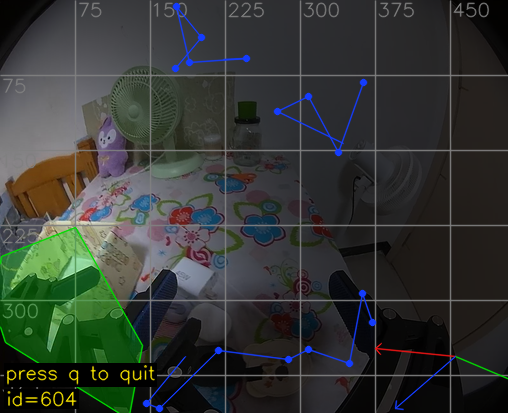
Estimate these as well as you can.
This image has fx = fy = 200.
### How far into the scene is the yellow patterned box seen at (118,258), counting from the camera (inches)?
8.4 in

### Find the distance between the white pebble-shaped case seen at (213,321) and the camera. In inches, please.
8.1 in

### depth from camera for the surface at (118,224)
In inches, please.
14.1 in

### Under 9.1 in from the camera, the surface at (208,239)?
No

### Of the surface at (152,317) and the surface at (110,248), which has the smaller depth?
The surface at (152,317)

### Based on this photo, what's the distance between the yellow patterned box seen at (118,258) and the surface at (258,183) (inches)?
14.2 in

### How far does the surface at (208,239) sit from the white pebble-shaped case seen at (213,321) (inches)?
6.2 in

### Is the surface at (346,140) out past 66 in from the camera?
No

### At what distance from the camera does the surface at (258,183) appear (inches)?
19.0 in

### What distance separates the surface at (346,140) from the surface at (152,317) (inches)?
31.7 in

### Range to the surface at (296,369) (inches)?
6.5 in

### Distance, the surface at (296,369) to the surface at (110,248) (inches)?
10.5 in

